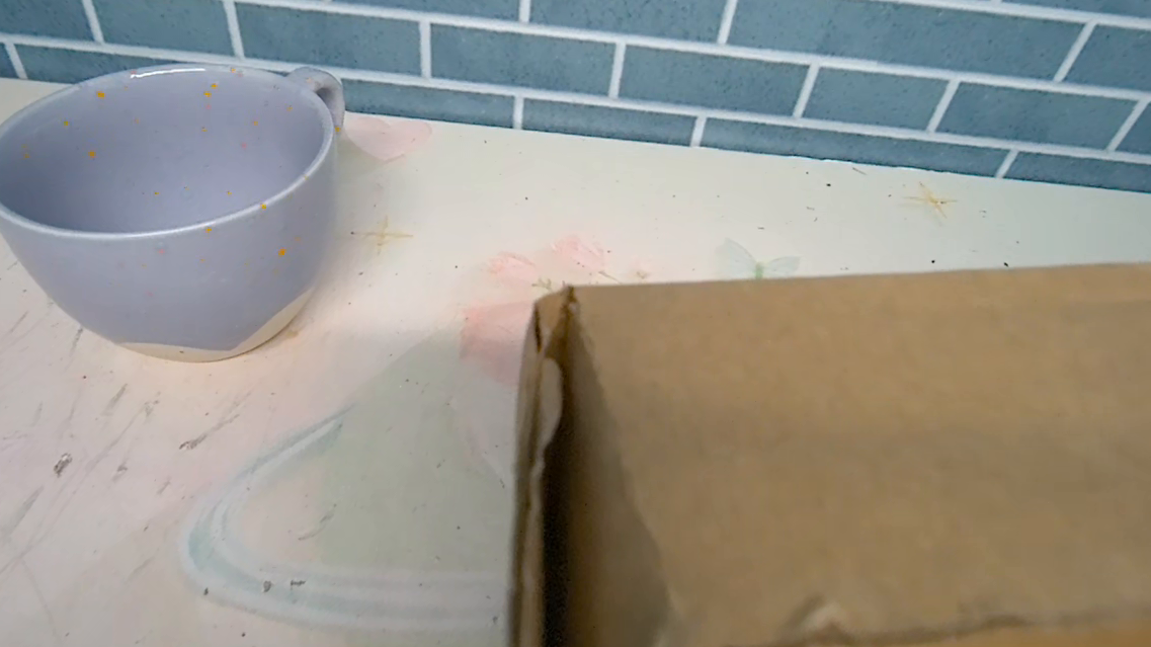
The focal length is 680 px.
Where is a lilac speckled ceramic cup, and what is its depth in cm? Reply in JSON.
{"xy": [153, 181], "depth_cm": 31.9}
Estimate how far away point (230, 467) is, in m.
0.241
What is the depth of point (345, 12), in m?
0.433
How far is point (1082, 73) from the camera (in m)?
0.447
